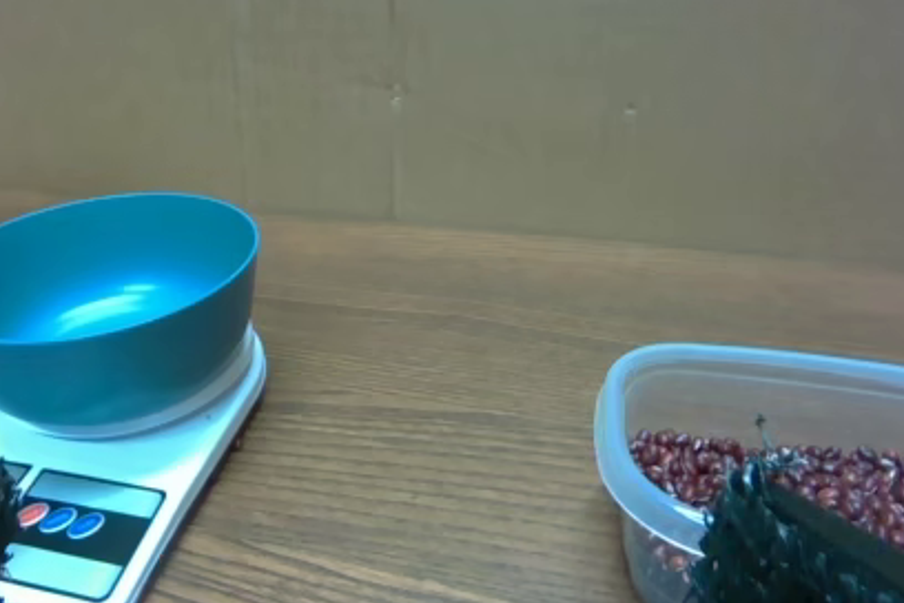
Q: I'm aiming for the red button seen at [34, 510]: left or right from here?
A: left
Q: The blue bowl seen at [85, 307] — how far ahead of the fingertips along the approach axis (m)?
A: 0.305 metres
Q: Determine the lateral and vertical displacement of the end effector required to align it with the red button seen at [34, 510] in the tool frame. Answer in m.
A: 0.151 metres left; 0.173 metres down
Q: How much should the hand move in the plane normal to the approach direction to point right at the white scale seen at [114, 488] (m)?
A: 0.117 metres left; 0.170 metres down
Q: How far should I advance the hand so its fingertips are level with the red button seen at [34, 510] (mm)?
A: 170 millimetres
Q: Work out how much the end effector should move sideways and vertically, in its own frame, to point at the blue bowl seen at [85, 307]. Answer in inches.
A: 6.8 inches left; 5.7 inches down
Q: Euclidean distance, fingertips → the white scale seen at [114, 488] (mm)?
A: 274 millimetres
